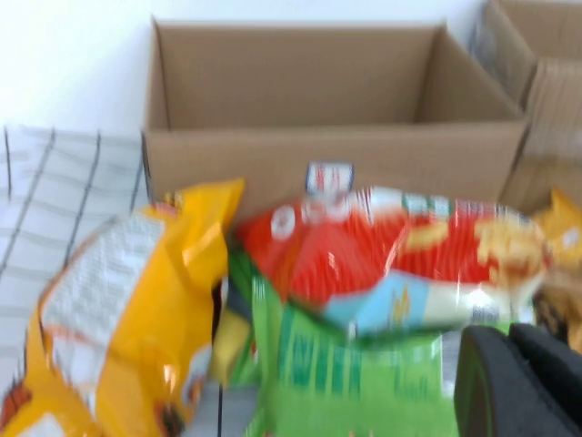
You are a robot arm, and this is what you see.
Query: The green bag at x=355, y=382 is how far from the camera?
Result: 33.2 centimeters
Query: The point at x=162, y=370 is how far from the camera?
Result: 33.9 centimeters
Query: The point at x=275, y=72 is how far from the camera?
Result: 60.2 centimeters
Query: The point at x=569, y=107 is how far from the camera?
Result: 48.0 centimeters
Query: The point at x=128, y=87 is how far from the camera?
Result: 61.5 centimeters
